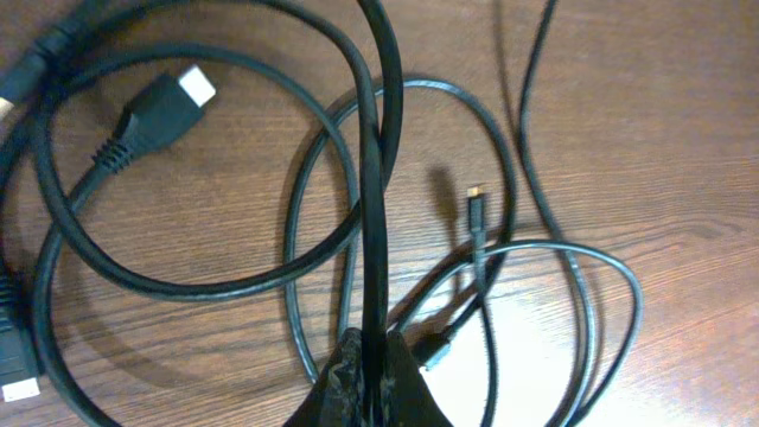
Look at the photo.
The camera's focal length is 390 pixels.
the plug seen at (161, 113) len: 5.1 centimetres
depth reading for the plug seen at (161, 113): 14.7 centimetres
